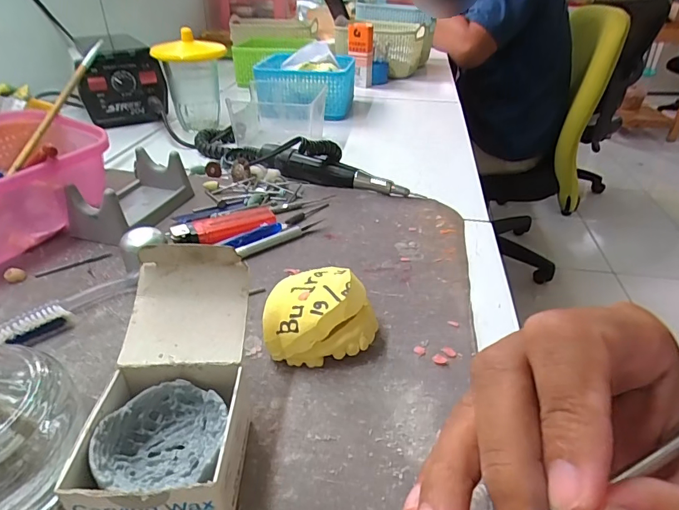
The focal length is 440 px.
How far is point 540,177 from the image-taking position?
4.397 feet

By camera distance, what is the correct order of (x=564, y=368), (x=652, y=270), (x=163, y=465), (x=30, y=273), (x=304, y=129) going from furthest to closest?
(x=652, y=270) > (x=304, y=129) > (x=30, y=273) > (x=163, y=465) > (x=564, y=368)

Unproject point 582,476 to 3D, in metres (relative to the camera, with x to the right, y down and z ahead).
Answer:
(0.056, 0.051, 0.102)

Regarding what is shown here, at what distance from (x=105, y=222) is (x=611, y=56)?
1.273 meters

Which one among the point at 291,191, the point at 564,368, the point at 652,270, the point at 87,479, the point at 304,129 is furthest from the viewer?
the point at 652,270

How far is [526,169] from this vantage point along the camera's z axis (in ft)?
4.308

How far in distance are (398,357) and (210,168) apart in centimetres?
29.1

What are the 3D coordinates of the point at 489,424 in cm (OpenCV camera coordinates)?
(4.1, 4.6, 12.0)

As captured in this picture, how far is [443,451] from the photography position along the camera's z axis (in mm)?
129

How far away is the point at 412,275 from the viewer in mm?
309

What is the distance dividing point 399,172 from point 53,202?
71.4 centimetres

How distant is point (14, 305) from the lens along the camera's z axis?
0.906 ft

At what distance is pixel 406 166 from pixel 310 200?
1.939 feet

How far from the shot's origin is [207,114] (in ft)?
1.859

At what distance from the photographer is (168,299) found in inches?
8.26

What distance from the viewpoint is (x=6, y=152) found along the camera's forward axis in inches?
15.01

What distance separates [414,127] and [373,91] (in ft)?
0.312

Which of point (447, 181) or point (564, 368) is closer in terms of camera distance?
point (564, 368)

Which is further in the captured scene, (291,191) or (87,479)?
(291,191)

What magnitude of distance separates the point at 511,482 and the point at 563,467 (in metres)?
0.013

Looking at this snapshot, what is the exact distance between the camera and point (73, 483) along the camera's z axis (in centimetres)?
14.8

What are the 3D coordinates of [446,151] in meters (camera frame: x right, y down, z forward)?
(0.224, -0.217, 0.927)

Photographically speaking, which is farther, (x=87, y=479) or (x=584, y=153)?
(x=584, y=153)
